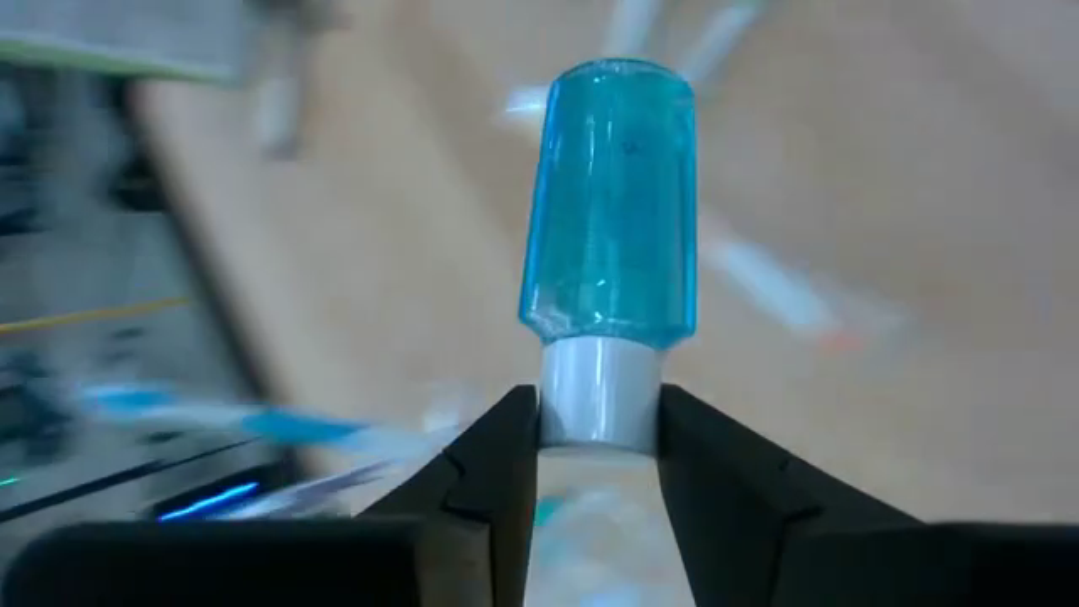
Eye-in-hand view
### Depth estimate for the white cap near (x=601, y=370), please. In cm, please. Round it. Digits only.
9

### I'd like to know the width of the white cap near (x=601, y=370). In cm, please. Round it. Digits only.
2

